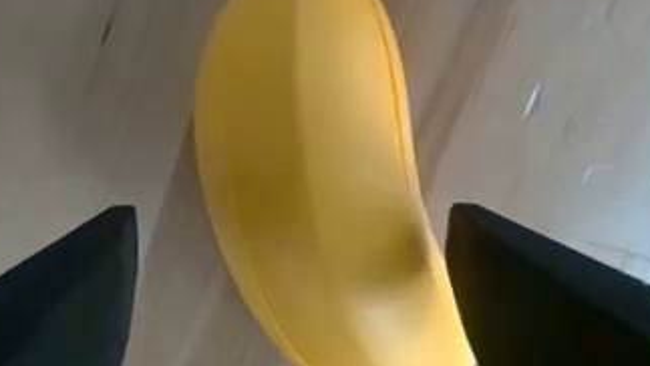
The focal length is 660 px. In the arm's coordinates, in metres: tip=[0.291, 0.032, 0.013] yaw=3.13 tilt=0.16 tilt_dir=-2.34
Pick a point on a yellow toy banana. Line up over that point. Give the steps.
Yellow toy banana: at (318, 159)
Spot straight below the gripper: (298, 232)
Offset right in the image ≈ 0.002 m
Offset up in the image ≈ 0.014 m
Image right, in the arm's axes = (cos(yaw), sin(yaw)) = (cos(3.13), sin(3.13)) = (-1.000, 0.012)
Image up, in the arm's axes = (-sin(yaw), cos(yaw)) = (-0.012, -1.000)
Move = offset right · image right + offset up · image up = 0.002 · (-1.000, 0.012) + 0.014 · (-0.012, -1.000) = (-0.002, -0.014) m
Goal = tip + move = (0.291, 0.032) + (-0.002, -0.014) = (0.289, 0.018) m
Length of the move = √((-0.002)² + (-0.014)²) = 0.014 m
Lined up before the move (within 0.02 m)? 0.014 < 0.02, so yes
